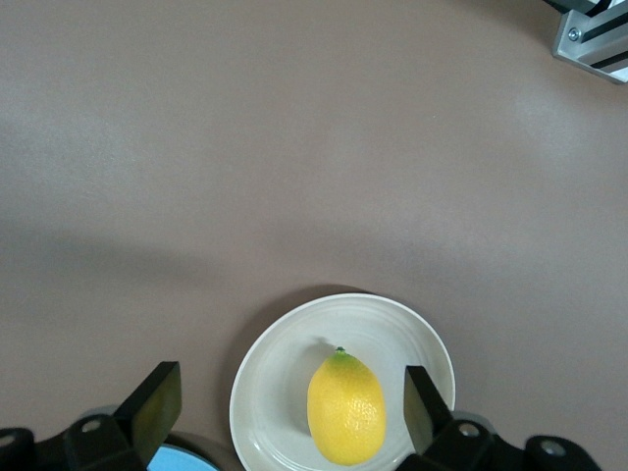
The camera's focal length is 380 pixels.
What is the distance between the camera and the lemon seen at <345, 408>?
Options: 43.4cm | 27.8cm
27.8cm

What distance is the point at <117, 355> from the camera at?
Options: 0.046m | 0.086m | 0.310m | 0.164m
0.310m

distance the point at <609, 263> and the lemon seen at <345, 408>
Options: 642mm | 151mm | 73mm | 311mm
311mm

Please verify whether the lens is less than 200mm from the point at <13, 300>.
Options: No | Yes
No

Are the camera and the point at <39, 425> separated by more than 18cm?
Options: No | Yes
Yes

